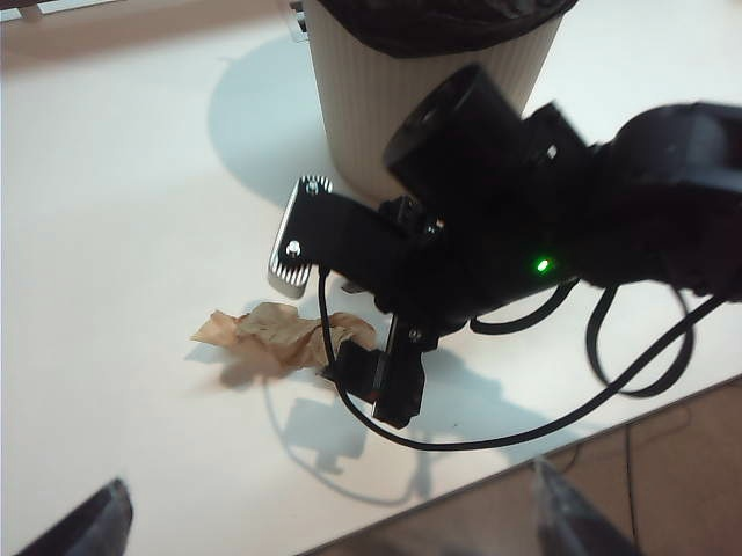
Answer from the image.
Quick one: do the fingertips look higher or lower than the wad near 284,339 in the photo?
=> Lower.
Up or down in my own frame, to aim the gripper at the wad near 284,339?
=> Down.
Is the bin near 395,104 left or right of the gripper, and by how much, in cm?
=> Right by 1.7 cm.
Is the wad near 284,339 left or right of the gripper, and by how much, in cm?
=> Left by 7.3 cm.
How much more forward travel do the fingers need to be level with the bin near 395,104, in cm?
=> Approx. 35.9 cm.
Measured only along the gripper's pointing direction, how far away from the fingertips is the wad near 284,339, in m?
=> Approx. 0.289 m.
